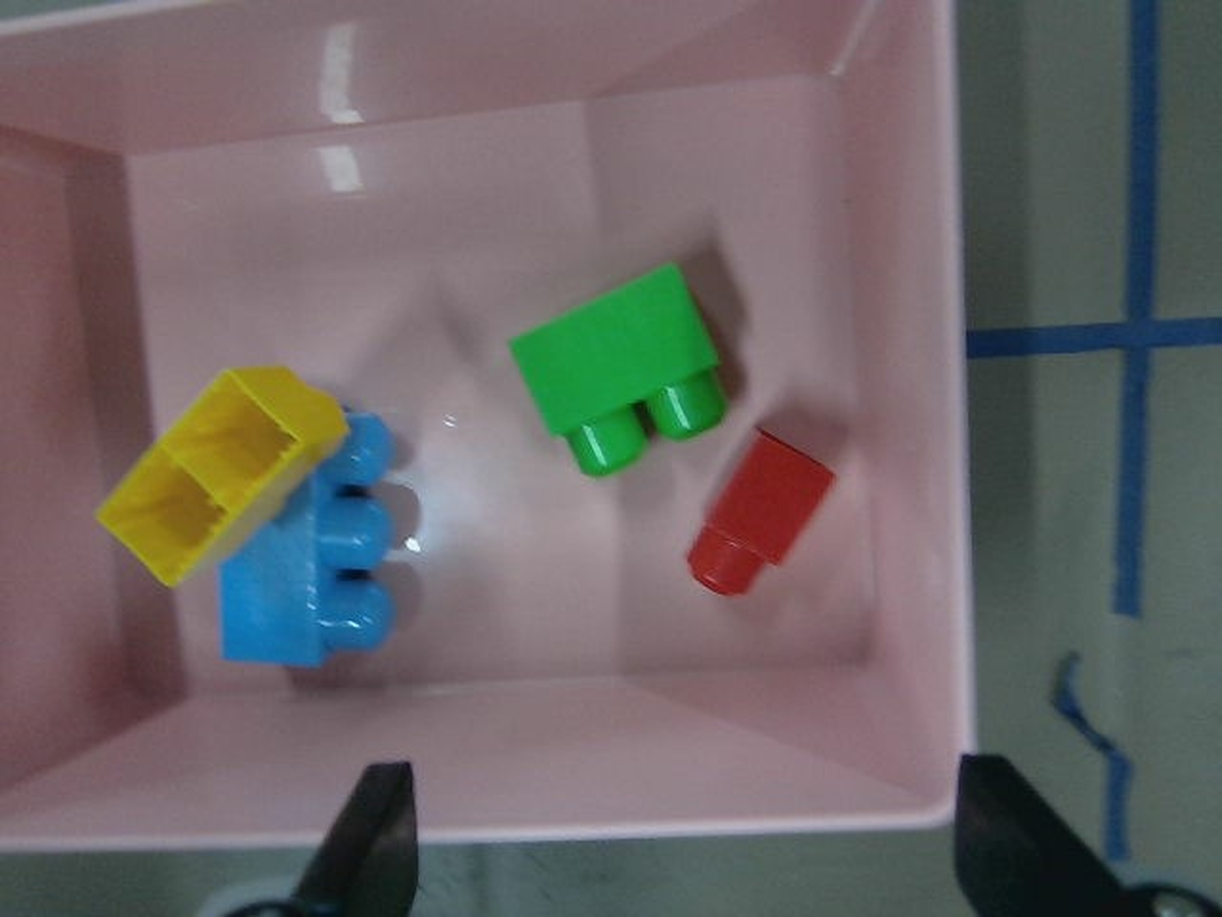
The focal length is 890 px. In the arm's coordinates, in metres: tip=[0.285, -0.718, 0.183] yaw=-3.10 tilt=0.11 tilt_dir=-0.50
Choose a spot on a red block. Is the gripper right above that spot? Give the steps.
Red block: at (778, 486)
Going straight down, the gripper lands at: (692, 583)
Gap right in the picture: about 0.031 m
Gap up in the picture: about 0.039 m
Picture right, in the arm's axes = (cos(yaw), sin(yaw)) = (cos(-3.10), sin(-3.10)) = (-0.999, -0.042)
Picture up, in the arm's axes = (-sin(yaw), cos(yaw)) = (0.042, -0.999)
Move = gap right * picture right + gap up * picture up = 0.031 * (-0.999, -0.042) + 0.039 * (0.042, -0.999) = (-0.029, -0.040) m
Goal = tip + move = (0.285, -0.718) + (-0.029, -0.040) = (0.256, -0.758) m
Length of the move = sqrt((-0.029)^2 + (-0.040)^2) = 0.049 m
Lined up (within 0.02 m)? 0.049 >= 0.02, so no
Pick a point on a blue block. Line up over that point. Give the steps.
Blue block: at (302, 600)
Going straight down, the gripper lands at: (692, 583)
Gap right in the picture: about -0.138 m
Gap up in the picture: about 0.000 m
Picture right, in the arm's axes = (cos(yaw), sin(yaw)) = (cos(-3.10), sin(-3.10)) = (-0.999, -0.042)
Picture up, in the arm's axes = (-sin(yaw), cos(yaw)) = (0.042, -0.999)
Move = gap right * picture right + gap up * picture up = -0.138 * (-0.999, -0.042) + 0.000 * (0.042, -0.999) = (0.138, 0.006) m
Goal = tip + move = (0.285, -0.718) + (0.138, 0.006) = (0.423, -0.712) m
Length of the move = sqrt(0.138^2 + 0.006^2) = 0.138 m
Already lined up (within 0.02 m)? 0.138 >= 0.02, so no
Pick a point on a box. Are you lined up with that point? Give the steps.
Box: at (350, 191)
Going straight down, the gripper lands at: (692, 583)
Gap right in the picture: about -0.125 m
Gap up in the picture: about 0.149 m
Picture right, in the arm's axes = (cos(yaw), sin(yaw)) = (cos(-3.10), sin(-3.10)) = (-0.999, -0.042)
Picture up, in the arm's axes = (-sin(yaw), cos(yaw)) = (0.042, -0.999)
Move = gap right * picture right + gap up * picture up = -0.125 * (-0.999, -0.042) + 0.149 * (0.042, -0.999) = (0.131, -0.144) m
Goal = tip + move = (0.285, -0.718) + (0.131, -0.144) = (0.416, -0.862) m
Length of the move = sqrt(0.131^2 + (-0.144)^2) = 0.195 m
Lined up (within 0.02 m)? 0.195 >= 0.02, so no
